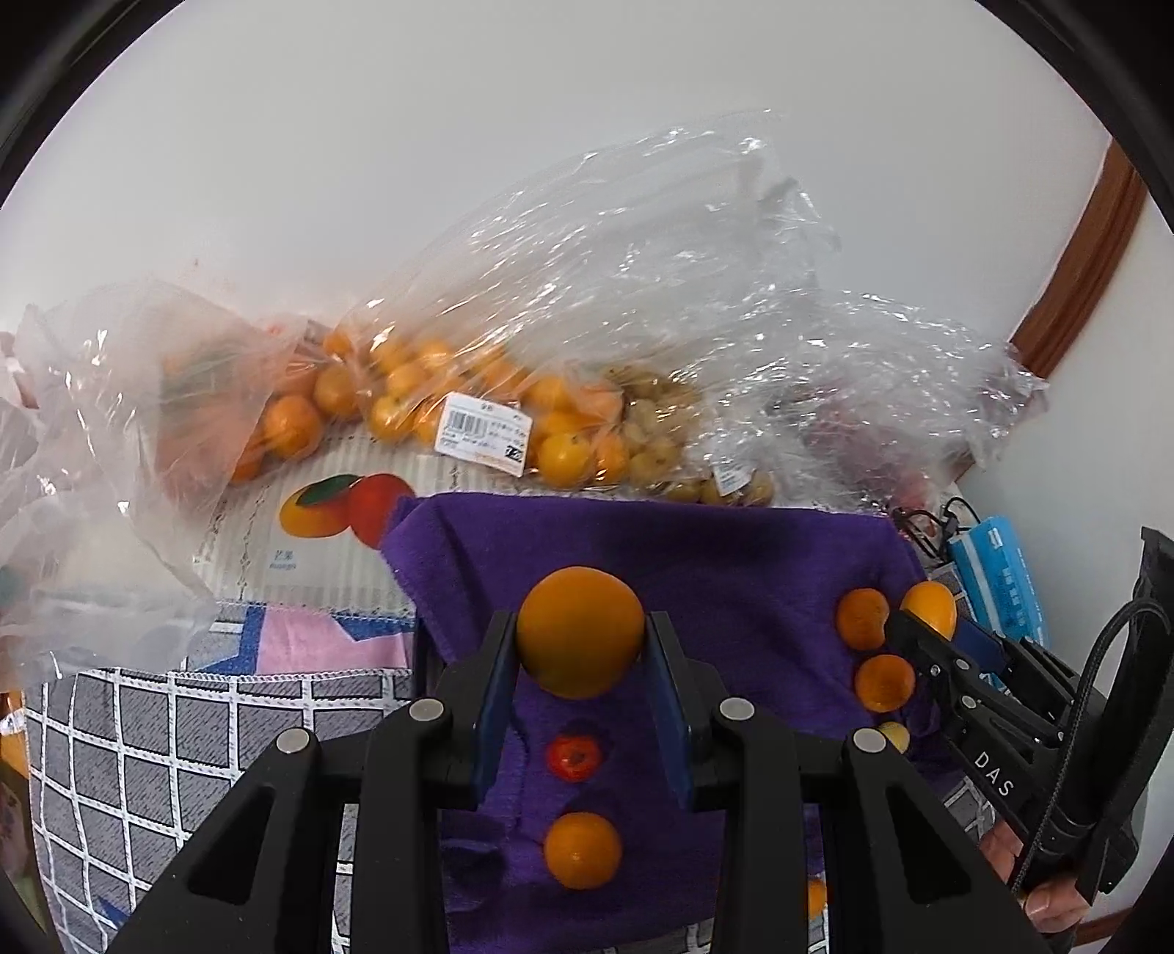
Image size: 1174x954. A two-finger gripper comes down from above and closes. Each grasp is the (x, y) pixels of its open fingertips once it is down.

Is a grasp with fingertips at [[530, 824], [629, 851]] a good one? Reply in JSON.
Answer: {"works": true}

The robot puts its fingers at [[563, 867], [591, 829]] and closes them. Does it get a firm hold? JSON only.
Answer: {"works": false, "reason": "too_narrow"}

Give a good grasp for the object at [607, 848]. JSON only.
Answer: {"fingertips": [[540, 896], [612, 798]]}

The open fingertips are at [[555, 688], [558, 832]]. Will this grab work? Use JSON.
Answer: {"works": false, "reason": "blocked"}

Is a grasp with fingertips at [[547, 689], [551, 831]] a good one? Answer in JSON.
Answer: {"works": false, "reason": "blocked"}

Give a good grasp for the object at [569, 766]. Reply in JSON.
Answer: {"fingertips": [[525, 768], [612, 746]]}

